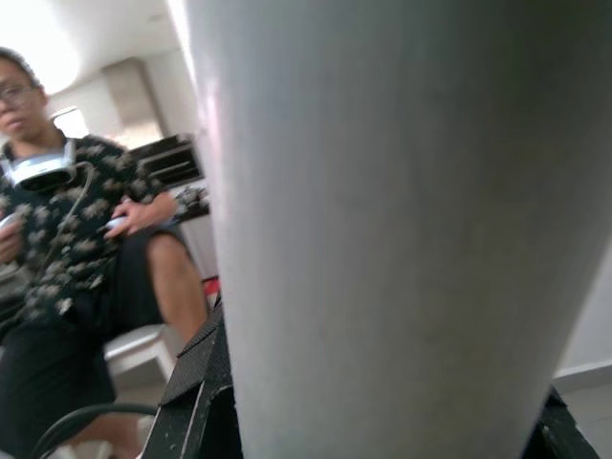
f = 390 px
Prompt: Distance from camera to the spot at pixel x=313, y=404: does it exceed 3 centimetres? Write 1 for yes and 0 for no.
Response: 1

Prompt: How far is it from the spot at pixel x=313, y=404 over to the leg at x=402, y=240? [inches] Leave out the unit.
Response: 1.3

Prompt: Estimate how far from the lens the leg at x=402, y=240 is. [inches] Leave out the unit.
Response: 2.0

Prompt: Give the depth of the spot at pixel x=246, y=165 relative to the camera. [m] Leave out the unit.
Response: 0.054

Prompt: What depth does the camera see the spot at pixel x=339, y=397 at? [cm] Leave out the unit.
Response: 6.1

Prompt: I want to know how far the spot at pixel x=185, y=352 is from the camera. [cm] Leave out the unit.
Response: 8.0

